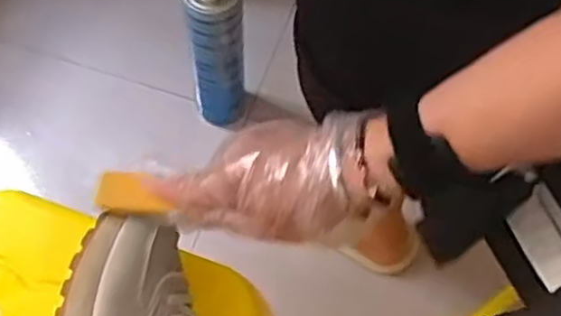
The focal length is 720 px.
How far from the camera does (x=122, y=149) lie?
0.949 metres

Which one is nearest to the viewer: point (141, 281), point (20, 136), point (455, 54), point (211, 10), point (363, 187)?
point (363, 187)

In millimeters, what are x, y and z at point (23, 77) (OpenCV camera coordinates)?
(-343, -108, 949)

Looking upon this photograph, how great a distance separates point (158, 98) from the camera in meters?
0.949

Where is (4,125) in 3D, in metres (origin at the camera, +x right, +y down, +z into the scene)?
(-0.368, -0.044, 0.942)

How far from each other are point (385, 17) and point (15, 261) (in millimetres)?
337

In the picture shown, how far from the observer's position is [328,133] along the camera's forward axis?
43.7 centimetres

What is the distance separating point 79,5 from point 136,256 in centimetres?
60.8

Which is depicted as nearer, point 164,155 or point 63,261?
point 63,261

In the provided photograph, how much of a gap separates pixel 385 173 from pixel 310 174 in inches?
1.67

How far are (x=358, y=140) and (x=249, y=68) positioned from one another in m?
0.540

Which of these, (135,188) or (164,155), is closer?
(135,188)

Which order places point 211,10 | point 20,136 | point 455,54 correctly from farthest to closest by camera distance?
point 20,136 → point 211,10 → point 455,54

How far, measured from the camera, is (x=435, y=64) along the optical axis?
1.789ft

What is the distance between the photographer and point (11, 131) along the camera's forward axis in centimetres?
94.1

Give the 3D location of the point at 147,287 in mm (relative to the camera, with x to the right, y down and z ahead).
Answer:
(-87, 84, 465)

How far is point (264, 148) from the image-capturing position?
0.437 metres

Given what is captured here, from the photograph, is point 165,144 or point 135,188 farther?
point 165,144

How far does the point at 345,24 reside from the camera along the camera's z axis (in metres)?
0.559

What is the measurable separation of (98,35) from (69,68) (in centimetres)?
6.1

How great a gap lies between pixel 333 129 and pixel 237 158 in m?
0.061

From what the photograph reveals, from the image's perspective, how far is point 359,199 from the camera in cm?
41.9

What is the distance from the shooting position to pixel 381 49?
1.825ft
